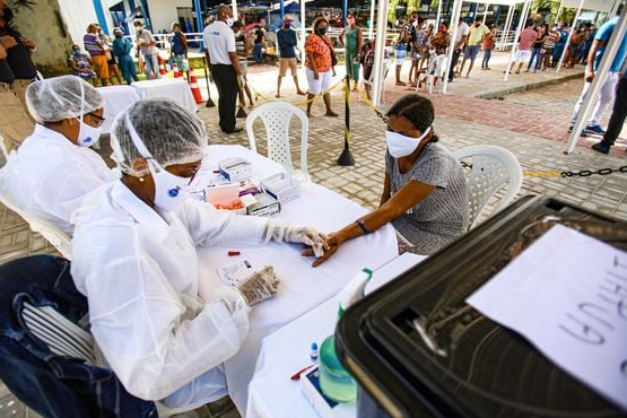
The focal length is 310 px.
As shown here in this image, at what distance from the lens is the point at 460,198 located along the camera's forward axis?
2007 mm

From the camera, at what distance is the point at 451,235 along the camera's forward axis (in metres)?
2.04

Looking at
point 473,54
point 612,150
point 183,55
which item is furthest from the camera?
point 473,54

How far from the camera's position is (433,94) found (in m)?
9.29

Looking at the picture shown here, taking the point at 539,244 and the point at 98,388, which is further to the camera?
the point at 98,388

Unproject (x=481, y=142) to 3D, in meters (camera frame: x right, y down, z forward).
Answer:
(3.07, -1.21, 5.74)

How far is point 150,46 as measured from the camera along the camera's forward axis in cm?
940

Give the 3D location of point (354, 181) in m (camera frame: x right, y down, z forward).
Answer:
(0.56, -0.39, 4.34)

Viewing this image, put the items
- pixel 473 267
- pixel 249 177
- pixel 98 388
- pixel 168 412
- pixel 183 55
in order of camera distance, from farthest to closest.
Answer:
pixel 183 55 → pixel 249 177 → pixel 168 412 → pixel 98 388 → pixel 473 267

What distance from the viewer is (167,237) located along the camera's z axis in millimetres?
1293

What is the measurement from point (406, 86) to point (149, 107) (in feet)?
34.6

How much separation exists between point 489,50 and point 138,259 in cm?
1677

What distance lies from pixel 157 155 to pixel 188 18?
92.9 ft

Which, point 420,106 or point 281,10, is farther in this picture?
point 281,10

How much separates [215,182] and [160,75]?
10.1 metres

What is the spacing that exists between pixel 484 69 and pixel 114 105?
15.3 m

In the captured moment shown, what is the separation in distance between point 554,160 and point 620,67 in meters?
2.36

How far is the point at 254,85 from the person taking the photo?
1050 centimetres

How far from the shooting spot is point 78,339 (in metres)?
1.15

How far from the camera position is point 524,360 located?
0.46 metres

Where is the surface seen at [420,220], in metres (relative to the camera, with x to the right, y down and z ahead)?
(0.72, 0.08, 2.10)

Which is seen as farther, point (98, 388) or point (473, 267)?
point (98, 388)

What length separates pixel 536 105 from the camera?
8.86 m
